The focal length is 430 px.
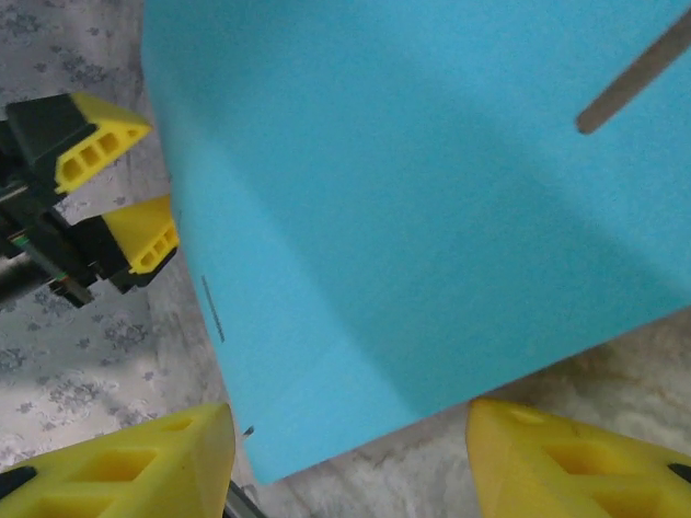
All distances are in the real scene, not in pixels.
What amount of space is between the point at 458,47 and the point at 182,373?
40.9cm

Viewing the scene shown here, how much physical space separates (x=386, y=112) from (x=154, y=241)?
238mm

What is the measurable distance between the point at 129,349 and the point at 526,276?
1.882 feet

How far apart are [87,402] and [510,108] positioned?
23.36 inches

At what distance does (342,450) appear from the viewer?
142 mm

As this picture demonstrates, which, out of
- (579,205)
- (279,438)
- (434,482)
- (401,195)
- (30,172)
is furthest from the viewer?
(30,172)

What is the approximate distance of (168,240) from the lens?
301 millimetres

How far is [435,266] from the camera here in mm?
94

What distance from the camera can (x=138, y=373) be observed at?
546mm

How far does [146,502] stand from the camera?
0.057 metres

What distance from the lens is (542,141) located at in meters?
0.070

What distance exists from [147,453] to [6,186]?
0.195m

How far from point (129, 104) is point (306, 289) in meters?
0.435

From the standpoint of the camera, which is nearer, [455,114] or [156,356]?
[455,114]

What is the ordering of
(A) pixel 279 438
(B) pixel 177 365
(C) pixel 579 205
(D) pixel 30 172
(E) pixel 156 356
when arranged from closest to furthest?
1. (C) pixel 579 205
2. (A) pixel 279 438
3. (D) pixel 30 172
4. (B) pixel 177 365
5. (E) pixel 156 356

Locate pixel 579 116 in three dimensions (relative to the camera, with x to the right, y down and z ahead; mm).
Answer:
(36, -22, 64)

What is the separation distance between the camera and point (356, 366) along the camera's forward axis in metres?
0.126

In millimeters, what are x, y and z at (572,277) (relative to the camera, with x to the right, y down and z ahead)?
(37, 3, 69)

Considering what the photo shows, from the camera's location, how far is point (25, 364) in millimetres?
489

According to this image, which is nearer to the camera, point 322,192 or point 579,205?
point 579,205

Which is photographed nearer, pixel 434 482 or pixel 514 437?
pixel 514 437

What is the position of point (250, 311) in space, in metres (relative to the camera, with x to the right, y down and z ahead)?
(-0.041, 0.023, 0.186)

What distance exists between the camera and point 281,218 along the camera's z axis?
0.484ft
